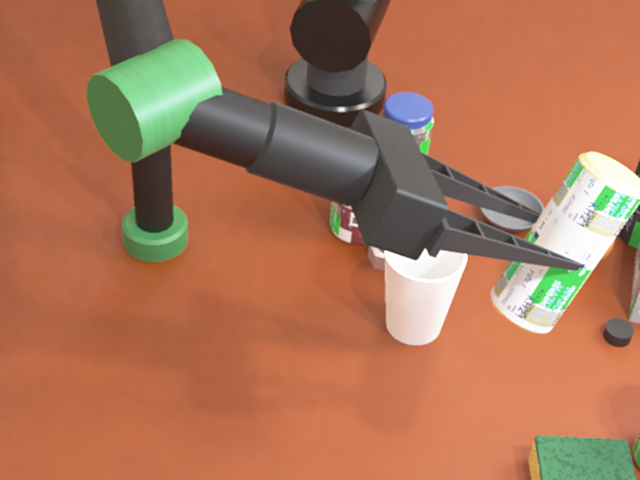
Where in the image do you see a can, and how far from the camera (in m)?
[569, 235], 0.776 m

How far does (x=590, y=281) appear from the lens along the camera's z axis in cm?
130.9

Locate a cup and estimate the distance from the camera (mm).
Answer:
(420, 298), 1154 mm

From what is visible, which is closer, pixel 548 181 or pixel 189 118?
pixel 189 118

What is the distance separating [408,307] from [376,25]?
0.432 meters

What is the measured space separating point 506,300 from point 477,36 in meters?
0.954

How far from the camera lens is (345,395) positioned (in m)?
1.161

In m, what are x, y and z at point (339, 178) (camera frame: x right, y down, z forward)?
(0.013, -0.040, 0.715)

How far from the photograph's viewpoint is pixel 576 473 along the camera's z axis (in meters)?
1.057

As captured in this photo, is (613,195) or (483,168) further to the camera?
(483,168)

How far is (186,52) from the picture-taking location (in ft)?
2.230

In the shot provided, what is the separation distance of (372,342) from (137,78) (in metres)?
0.621

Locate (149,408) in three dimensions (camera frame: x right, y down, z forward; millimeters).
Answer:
(-176, 174, 1133)

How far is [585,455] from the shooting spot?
107.4 cm

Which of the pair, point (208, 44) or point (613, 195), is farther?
point (208, 44)

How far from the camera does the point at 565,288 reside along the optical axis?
0.795 m

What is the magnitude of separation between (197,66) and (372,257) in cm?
65.2

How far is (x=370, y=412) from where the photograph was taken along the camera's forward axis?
1146 mm

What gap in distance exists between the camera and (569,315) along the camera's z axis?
4.154 feet
